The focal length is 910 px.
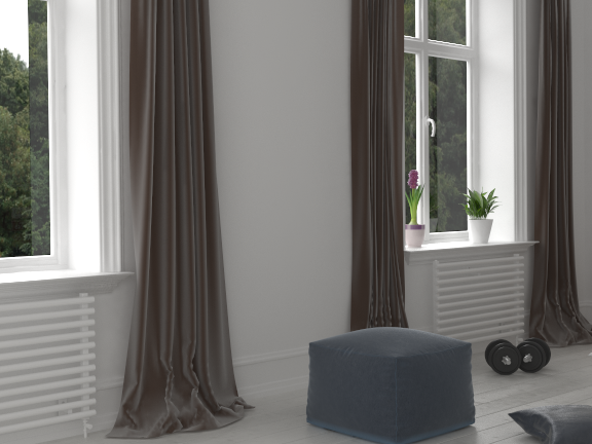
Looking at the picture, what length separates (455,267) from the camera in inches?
222

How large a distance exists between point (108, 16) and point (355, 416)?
201 centimetres

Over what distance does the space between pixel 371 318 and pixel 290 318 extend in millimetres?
535

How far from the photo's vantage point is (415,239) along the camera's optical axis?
5569 millimetres

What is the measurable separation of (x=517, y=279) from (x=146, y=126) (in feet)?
9.75

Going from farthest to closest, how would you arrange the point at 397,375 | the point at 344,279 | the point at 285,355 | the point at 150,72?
the point at 344,279
the point at 285,355
the point at 150,72
the point at 397,375

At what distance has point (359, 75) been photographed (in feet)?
16.2

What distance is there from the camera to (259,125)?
4.55 m

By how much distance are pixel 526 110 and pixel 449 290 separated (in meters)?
1.48

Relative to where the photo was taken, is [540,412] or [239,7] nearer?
[540,412]

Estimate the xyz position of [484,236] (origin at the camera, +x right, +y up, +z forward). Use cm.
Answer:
(123, -10, 596)

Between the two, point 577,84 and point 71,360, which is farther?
point 577,84

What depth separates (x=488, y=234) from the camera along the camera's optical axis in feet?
19.6

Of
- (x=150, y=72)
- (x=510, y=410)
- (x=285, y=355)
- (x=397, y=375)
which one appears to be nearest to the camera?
(x=397, y=375)

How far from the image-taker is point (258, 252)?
179 inches

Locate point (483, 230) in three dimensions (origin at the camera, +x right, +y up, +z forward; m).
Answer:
(1.22, -0.06, 5.95)

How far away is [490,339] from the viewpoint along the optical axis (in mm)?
5725

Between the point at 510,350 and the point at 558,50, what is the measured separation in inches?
89.5

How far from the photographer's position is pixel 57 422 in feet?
12.1

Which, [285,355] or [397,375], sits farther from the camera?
[285,355]

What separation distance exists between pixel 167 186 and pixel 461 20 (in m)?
3.07

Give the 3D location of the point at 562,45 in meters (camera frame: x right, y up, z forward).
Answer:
(1.80, 1.19, 6.19)

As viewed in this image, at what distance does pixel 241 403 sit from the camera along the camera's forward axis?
4.25 m
